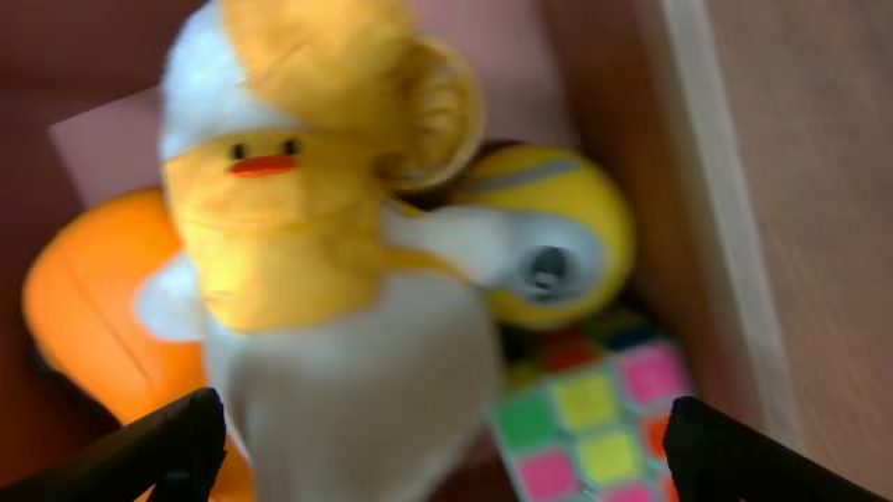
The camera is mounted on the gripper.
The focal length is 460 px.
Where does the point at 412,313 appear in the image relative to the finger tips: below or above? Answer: Above.
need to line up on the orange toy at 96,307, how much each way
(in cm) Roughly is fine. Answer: 9 cm left; 1 cm up.
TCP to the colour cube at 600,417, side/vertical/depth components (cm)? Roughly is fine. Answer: 4 cm right; 3 cm down; 2 cm forward.
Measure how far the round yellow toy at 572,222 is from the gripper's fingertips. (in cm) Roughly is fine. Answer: Roughly 6 cm.
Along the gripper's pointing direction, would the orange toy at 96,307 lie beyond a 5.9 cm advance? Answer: No.
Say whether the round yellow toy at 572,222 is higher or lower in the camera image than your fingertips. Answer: Higher.
